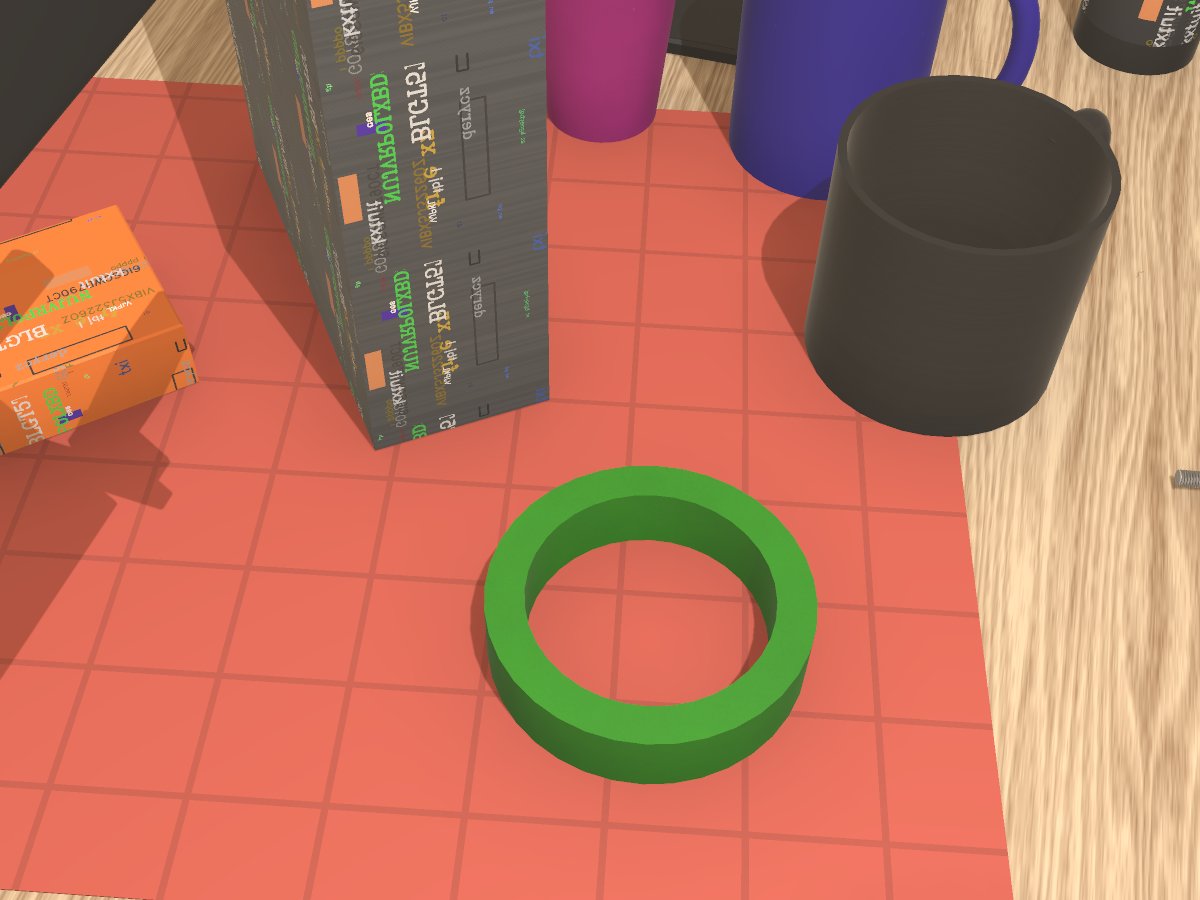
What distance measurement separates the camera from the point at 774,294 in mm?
556

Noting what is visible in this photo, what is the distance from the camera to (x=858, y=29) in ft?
1.738

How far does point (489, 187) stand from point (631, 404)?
11.4 cm

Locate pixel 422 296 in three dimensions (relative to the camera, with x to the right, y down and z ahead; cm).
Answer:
(-5.6, -4.8, 45.7)

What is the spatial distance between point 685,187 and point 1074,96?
186mm

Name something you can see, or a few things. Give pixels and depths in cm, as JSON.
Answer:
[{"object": "mug", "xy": [942, 301], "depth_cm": 46.4}]

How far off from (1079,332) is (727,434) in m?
0.145

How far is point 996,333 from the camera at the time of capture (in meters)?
0.473

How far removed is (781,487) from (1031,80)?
266mm

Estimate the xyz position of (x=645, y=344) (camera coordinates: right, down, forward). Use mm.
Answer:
(17, -39, 538)

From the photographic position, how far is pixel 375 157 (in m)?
0.410

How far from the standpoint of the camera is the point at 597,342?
1.766 ft

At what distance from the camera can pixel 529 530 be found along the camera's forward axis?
0.453m

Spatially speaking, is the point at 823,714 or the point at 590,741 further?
the point at 823,714

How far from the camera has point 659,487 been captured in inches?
18.30

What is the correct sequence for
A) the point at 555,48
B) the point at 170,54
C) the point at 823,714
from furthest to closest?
the point at 170,54, the point at 555,48, the point at 823,714

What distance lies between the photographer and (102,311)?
0.502 m

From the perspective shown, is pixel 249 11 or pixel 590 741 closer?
pixel 590 741
